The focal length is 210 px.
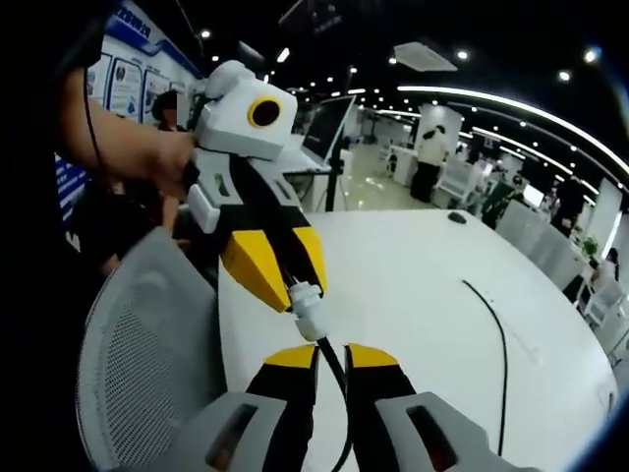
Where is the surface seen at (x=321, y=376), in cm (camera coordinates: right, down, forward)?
(-0.3, 18.2, 24.7)

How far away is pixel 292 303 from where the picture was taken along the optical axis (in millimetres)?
106

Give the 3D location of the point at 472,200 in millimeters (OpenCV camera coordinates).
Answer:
(2139, -647, 2407)

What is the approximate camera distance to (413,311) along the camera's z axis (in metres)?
0.366

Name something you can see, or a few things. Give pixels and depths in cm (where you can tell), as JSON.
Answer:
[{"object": "gland", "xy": [308, 308], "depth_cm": 10.6}, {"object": "cable", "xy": [339, 380]}]

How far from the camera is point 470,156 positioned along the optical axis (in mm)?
2635

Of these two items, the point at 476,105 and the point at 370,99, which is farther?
the point at 370,99

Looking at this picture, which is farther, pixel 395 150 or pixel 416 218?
pixel 395 150

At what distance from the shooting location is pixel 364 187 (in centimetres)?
351.8

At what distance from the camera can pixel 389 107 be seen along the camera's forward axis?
4992mm

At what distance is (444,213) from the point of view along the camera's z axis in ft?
2.849

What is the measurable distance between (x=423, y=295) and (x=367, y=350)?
0.371 m

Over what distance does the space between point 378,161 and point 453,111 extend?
9.707 feet

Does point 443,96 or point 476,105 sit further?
point 443,96

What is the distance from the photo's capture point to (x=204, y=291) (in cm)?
31.7

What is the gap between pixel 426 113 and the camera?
4.594 metres

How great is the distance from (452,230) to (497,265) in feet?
0.782

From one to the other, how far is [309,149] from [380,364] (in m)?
0.773
